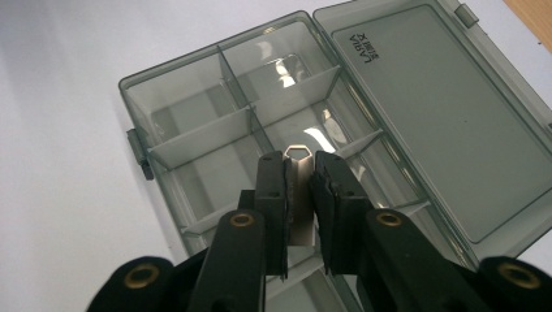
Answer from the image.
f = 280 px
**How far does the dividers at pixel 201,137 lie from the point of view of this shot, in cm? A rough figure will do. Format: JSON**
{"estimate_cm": 17}

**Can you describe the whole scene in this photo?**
A black gripper with brass-coloured rings at its joints reaches over an open, translucent grey plastic box and holds a small metallic-looking piece between its jaws. The box is split into compartments, and its lid lies open to the right with some dark lettering on it. The box rests on a pale surface, with a bit of brown showing in the top right corner.

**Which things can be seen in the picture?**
A black two-jawed gripper, a small metallic-looking piece, and an open grey see-through compartment box with its lid are in view on a pale surface.

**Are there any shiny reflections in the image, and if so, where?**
Yes, bright glare on the clear plastic.

